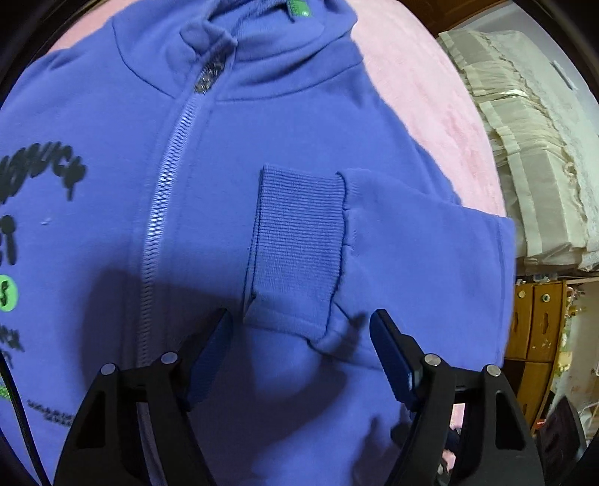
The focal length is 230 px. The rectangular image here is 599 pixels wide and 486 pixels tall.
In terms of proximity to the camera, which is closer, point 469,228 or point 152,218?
point 152,218

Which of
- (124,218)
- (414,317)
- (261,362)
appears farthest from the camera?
(414,317)

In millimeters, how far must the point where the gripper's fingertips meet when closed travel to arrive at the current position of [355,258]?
47

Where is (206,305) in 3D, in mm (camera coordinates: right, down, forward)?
(-45, 26, 107)

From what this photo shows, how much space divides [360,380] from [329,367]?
0.029 meters

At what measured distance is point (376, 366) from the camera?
0.136 meters

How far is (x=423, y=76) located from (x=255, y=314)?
1.437 feet

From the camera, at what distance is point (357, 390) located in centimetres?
13.3

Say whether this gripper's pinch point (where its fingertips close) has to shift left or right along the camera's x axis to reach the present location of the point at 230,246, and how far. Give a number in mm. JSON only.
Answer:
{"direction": "left", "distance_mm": 34}

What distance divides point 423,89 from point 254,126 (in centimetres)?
30.3

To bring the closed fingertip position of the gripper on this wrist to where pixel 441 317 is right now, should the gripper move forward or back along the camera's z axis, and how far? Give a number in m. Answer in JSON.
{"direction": "forward", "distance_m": 0.031}

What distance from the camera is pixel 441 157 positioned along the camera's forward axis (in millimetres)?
223

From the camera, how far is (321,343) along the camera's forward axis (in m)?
0.123

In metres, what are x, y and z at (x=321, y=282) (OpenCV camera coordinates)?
(0.013, 0.016, 0.127)

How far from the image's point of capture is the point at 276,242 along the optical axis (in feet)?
0.398

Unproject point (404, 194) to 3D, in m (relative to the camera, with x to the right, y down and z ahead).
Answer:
(0.078, -0.043, 0.153)

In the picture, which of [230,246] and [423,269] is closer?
[230,246]

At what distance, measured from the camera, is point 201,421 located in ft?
0.311

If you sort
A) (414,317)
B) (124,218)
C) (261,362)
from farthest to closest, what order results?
(414,317)
(261,362)
(124,218)

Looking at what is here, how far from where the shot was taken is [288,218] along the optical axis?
12.5cm

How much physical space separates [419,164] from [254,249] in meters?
0.166

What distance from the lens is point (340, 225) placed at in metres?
0.133

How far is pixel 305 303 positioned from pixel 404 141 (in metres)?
0.167

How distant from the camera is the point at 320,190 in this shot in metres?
0.132

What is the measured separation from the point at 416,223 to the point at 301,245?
0.094 meters

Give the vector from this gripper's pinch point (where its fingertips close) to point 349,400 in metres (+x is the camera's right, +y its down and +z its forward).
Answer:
(0.035, 0.064, 0.000)
